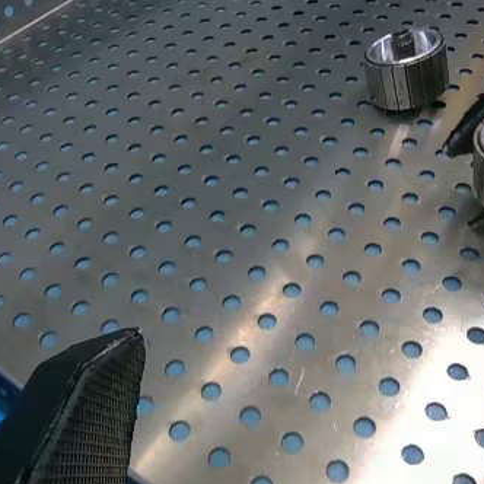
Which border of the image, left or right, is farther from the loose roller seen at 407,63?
left
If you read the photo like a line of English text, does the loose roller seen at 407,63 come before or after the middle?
after
